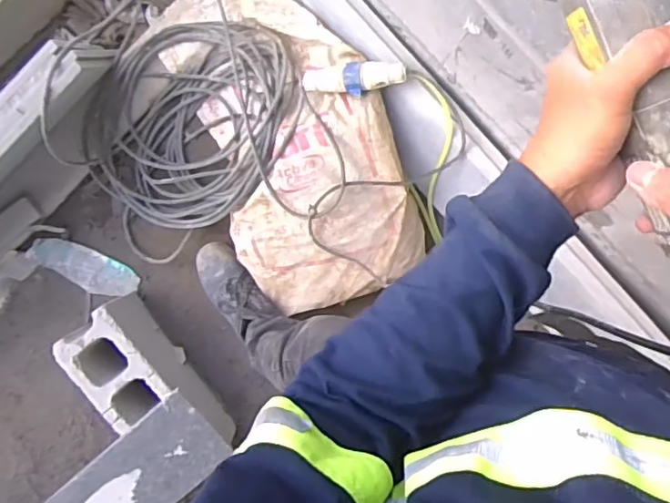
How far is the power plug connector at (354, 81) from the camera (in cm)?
109.9
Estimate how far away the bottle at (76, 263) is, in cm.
133.7
